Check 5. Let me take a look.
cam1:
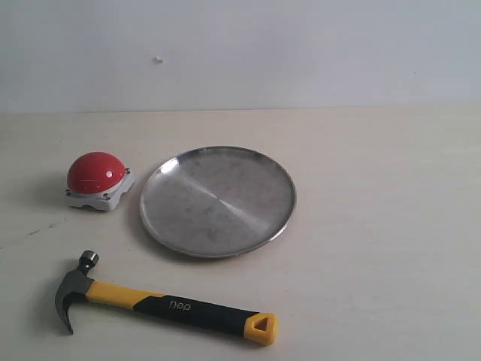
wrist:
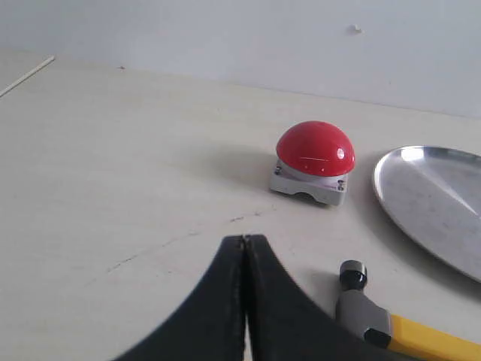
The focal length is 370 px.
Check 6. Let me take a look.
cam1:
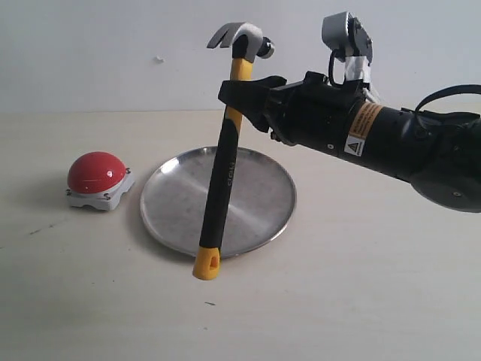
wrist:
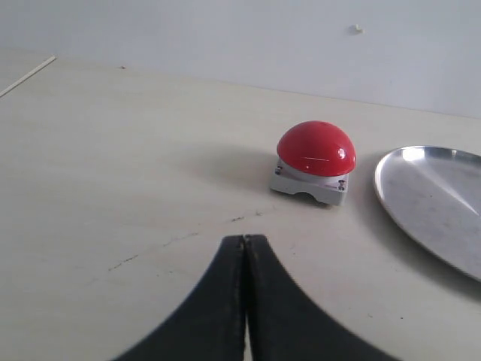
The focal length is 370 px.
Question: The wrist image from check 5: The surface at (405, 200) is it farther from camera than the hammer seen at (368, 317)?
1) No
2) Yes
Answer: 2)

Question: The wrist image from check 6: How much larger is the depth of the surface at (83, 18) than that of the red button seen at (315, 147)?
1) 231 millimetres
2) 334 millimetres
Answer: 1)

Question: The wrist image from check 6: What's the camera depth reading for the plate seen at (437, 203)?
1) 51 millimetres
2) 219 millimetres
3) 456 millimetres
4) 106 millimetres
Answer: 3)

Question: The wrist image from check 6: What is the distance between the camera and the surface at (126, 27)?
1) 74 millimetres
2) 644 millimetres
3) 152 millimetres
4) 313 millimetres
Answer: 2)

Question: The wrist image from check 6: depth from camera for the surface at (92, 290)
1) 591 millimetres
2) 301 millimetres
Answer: 2)

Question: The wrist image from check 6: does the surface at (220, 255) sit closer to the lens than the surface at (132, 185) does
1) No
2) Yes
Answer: 2)

